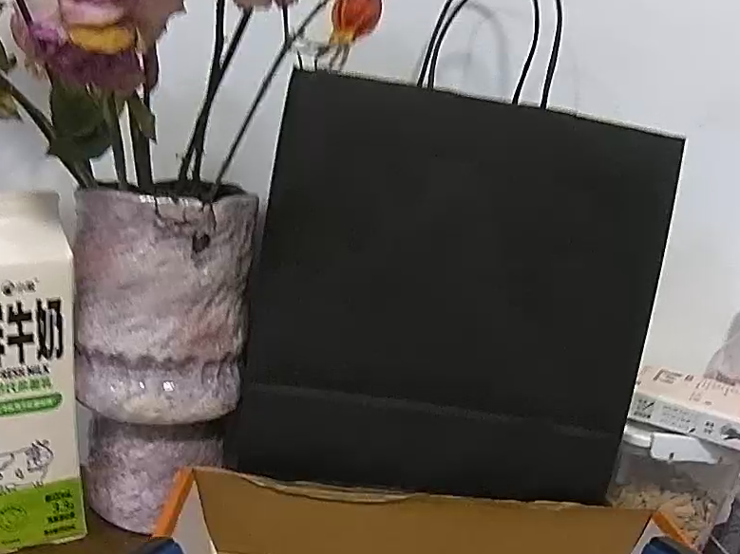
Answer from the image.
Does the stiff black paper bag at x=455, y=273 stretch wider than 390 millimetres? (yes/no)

No.

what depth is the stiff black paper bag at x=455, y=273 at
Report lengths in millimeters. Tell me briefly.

Close to 429 millimetres.

